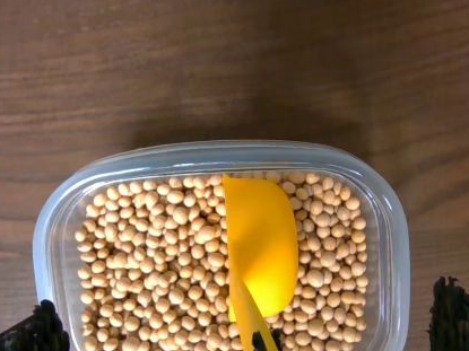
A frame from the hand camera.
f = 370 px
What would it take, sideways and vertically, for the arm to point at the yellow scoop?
right by 10 millimetres, then up by 2 millimetres
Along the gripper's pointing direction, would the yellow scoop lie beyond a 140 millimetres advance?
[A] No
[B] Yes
[A] No
